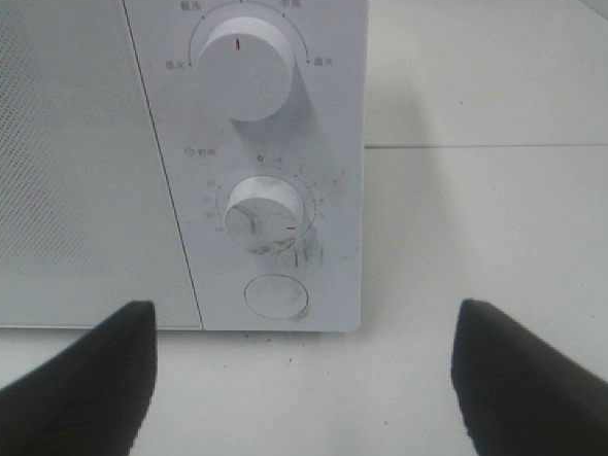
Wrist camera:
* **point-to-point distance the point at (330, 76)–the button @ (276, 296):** 5.2 in
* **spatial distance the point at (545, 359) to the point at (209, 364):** 9.8 in
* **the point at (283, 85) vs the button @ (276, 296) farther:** The button @ (276, 296)
